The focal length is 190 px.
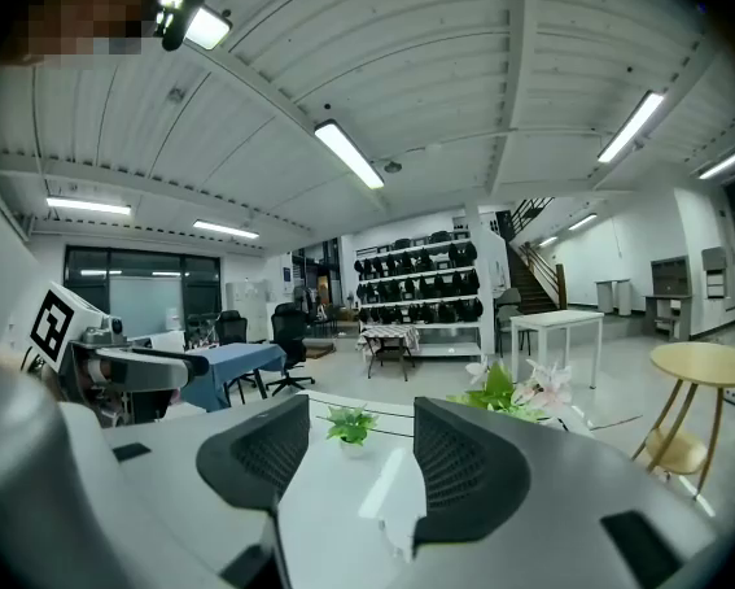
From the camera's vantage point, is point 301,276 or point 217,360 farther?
point 301,276

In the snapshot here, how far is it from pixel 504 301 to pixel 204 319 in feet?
21.400

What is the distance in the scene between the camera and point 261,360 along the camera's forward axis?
151.8 cm

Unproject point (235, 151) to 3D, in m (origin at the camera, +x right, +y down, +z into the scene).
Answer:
(-1.490, -1.658, 1.677)

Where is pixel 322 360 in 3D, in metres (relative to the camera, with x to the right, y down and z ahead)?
(-0.909, 1.317, 3.733)

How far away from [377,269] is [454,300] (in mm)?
1360

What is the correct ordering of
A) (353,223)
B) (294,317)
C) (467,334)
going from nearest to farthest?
1. (294,317)
2. (467,334)
3. (353,223)

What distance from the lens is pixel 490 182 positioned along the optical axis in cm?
267.3

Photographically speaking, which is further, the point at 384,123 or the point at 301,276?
the point at 301,276

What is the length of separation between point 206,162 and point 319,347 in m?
3.918

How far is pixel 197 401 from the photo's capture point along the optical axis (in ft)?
3.692

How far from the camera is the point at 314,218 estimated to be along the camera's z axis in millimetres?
3852

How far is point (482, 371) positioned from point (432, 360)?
3.037 m

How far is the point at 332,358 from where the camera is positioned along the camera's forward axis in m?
3.777

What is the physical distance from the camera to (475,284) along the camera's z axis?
2672mm

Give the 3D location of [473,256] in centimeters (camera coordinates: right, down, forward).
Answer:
(156.6, -56.9, 266.9)

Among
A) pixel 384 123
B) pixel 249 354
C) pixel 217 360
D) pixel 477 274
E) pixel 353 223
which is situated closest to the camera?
pixel 217 360

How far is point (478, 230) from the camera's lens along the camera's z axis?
3.040 meters

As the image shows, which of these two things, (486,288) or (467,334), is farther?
(467,334)

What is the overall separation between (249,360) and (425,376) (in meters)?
2.165

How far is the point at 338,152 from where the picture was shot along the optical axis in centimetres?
166.1

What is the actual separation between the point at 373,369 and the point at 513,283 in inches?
178.76

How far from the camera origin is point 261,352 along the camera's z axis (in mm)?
1546
